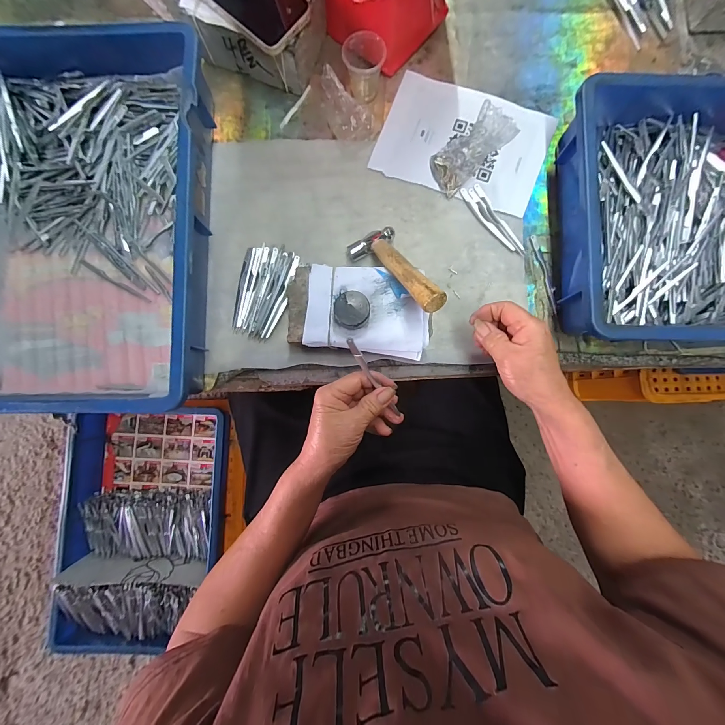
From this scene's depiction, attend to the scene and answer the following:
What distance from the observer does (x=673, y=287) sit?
357mm

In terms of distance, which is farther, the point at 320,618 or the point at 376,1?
the point at 376,1

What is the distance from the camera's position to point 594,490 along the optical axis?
28.3cm

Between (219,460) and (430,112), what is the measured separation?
63.7cm

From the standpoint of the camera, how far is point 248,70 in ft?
1.338

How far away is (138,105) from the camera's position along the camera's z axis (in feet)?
1.265

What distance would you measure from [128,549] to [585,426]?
75.5 centimetres

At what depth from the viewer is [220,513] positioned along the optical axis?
1.891ft

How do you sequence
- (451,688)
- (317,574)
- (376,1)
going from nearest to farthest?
(451,688), (317,574), (376,1)

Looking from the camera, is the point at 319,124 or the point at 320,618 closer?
the point at 320,618

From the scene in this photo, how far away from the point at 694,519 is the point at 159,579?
1.263 meters

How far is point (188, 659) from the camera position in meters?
0.240

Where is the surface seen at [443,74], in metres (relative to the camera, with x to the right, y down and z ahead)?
(0.108, -0.382, 0.416)

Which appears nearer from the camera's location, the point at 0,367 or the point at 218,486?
the point at 0,367

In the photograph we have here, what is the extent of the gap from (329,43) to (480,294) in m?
0.390

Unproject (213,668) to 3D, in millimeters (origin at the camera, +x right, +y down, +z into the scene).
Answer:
(-108, 223, 228)

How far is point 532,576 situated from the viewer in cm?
22.1

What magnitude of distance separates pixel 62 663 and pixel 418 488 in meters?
1.098

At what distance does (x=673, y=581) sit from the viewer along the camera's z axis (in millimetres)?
229

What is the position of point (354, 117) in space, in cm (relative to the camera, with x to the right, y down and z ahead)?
(-1.0, -31.2, 40.0)

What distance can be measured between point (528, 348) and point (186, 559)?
2.217 feet

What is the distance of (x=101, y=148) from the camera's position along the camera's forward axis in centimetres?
38.2

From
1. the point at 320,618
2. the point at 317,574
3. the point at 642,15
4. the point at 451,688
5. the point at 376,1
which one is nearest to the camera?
the point at 451,688
